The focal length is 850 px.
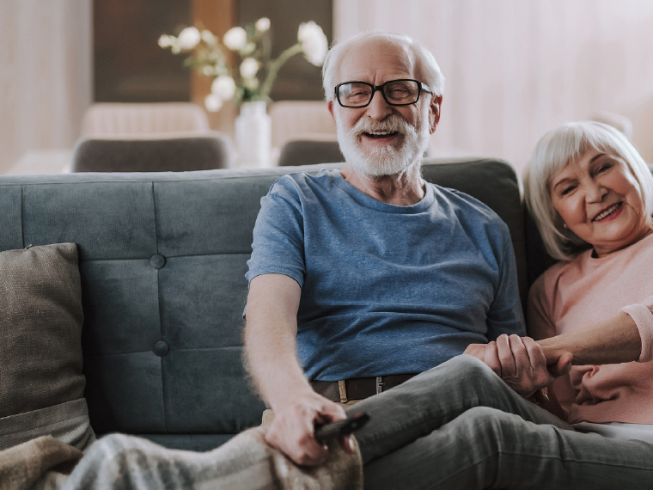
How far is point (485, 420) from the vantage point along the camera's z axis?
1168 millimetres

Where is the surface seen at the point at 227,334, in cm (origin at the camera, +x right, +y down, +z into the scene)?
(-18, 17, 161)

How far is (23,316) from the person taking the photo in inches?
58.4

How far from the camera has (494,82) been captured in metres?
4.68

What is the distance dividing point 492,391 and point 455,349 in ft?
0.79

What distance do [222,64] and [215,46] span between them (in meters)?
0.07

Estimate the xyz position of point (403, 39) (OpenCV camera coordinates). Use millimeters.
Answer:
(147, -390, 1611)

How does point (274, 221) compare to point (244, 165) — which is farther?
point (244, 165)

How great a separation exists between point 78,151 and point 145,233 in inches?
37.0

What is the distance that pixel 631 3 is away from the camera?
4.58 metres

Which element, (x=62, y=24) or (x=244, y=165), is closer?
(x=244, y=165)

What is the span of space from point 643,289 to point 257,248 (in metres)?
0.68

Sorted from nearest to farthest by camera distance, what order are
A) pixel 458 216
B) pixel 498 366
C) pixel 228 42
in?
pixel 498 366 → pixel 458 216 → pixel 228 42

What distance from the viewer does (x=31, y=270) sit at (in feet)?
5.01

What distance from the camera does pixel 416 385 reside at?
1.25 m

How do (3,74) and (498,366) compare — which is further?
(3,74)

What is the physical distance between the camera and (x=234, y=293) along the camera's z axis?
1.61 meters

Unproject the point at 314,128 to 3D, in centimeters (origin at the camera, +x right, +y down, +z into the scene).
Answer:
(-5, -51, 370)

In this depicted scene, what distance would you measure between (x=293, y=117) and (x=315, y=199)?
2224 millimetres

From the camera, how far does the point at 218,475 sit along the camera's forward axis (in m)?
1.04

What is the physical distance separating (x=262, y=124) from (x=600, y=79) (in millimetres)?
2387

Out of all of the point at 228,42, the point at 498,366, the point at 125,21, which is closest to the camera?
the point at 498,366

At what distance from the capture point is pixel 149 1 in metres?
4.43
